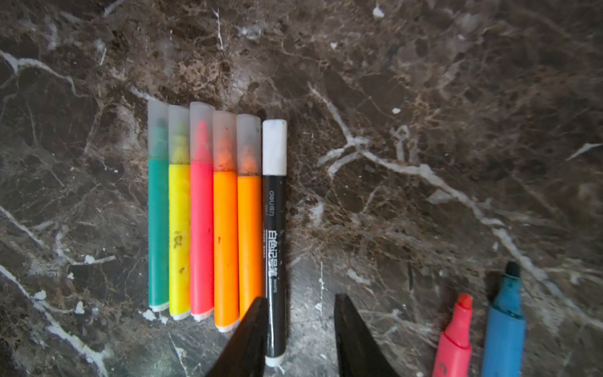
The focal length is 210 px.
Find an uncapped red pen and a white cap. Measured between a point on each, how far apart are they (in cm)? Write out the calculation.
Uncapped red pen: at (455, 339), depth ≈ 11.9 cm
White cap: at (274, 147), depth ≈ 12.9 cm
Gap in the image plane ≈ 14.5 cm
Depth gap = 12.9 - 11.9 = 1.0 cm
Distance = √(gap in the image plane² + depth gap²) = √(14.5² + 1.0²) = 14.5 cm
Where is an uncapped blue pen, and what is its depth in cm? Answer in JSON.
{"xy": [503, 327], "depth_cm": 11.5}
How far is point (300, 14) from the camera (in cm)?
13.6
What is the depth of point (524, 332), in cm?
11.3
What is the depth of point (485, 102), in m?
0.123
